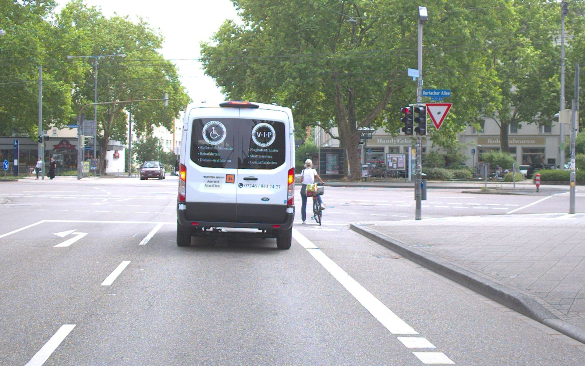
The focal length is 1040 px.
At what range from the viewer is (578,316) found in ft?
34.0

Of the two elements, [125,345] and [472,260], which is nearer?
[125,345]

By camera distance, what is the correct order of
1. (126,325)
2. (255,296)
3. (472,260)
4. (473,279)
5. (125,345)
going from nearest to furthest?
(125,345), (126,325), (255,296), (473,279), (472,260)

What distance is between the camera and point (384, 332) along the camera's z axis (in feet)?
31.2

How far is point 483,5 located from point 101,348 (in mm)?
64774

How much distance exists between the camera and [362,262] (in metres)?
16.6

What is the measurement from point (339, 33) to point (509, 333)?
6435 centimetres

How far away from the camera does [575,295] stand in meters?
11.4

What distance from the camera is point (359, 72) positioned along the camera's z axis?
2790 inches

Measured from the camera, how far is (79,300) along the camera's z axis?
37.0 feet

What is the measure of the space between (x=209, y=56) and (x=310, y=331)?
65.6 metres

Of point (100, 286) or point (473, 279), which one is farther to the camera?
point (473, 279)

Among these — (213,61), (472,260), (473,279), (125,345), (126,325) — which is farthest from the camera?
(213,61)

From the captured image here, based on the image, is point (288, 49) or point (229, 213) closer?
point (229, 213)

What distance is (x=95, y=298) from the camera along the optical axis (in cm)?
1136

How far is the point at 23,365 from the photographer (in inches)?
299

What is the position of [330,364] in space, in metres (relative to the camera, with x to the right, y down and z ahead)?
(0.30, 1.39, 7.92)

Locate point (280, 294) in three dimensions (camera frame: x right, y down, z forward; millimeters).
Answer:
(-122, 1336, 12219)

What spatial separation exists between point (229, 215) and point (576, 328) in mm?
8558

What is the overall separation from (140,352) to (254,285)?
4.74m

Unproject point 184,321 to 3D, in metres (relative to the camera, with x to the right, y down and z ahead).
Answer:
(-1.01, 1.34, 9.89)

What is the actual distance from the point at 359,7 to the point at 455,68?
8.51 m

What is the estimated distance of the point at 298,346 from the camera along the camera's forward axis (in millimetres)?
8654
